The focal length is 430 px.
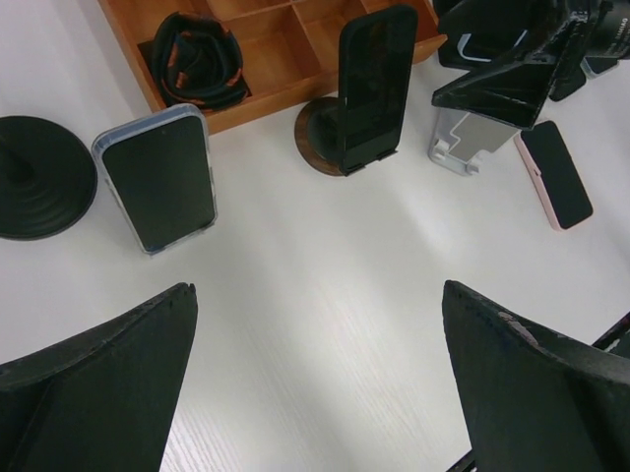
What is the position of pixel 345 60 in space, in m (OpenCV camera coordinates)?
(0.024, -0.140, 0.338)

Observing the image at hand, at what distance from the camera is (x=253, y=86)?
0.46 m

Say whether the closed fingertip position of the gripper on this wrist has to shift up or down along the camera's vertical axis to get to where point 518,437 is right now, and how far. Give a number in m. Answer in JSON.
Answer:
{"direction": "down", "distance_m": 0.025}

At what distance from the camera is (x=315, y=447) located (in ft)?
1.39

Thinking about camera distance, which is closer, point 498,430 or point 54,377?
point 54,377

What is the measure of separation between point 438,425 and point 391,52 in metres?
0.39

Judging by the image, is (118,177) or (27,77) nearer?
(118,177)

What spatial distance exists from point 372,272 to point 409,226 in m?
0.07

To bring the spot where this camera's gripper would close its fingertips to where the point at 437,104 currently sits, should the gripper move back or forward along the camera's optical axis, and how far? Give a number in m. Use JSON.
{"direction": "forward", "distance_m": 0.195}

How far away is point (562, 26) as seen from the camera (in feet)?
0.83

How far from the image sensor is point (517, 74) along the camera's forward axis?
300 millimetres

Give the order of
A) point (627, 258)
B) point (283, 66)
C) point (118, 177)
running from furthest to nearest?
point (627, 258)
point (283, 66)
point (118, 177)

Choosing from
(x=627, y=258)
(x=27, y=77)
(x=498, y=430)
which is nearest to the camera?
(x=498, y=430)

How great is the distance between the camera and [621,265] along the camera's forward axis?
59.4 cm

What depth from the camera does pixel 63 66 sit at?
1.351 ft

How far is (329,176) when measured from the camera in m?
0.48

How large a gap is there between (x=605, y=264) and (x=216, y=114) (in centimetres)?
55.6

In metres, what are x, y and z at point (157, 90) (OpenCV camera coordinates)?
(-0.142, -0.131, 0.385)

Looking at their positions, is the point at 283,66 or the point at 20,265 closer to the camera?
the point at 20,265

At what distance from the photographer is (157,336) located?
0.11 metres

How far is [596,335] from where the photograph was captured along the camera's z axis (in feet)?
1.83

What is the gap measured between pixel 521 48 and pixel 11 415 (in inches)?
12.88

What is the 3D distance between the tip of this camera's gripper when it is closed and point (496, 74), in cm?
24.2

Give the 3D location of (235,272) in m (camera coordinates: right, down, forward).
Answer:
(-0.079, 0.037, 0.428)

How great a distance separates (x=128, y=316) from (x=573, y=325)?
0.59 m

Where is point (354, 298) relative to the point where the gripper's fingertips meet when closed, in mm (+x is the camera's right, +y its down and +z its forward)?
(43, 49, 313)

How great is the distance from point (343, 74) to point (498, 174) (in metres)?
0.30
